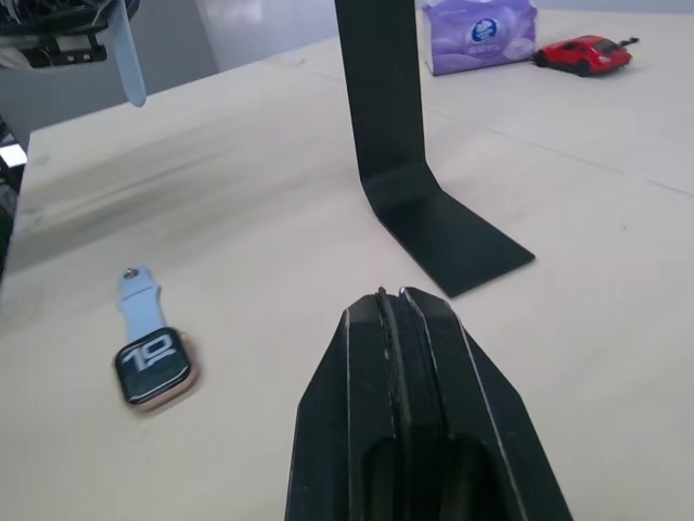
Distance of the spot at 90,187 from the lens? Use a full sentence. Relative to the camera, the spot at 90,187 sits at a depth of 0.419m.
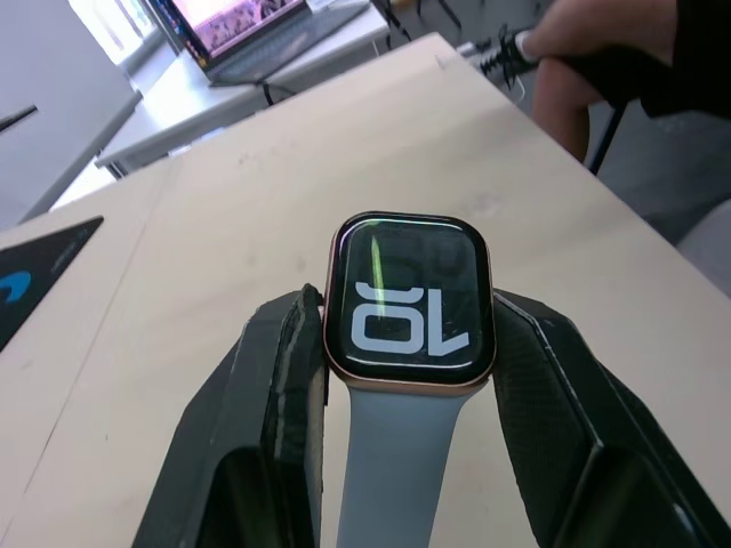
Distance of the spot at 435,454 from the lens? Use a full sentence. Relative to the camera, the spot at 435,454 sits at a depth of 0.093m.
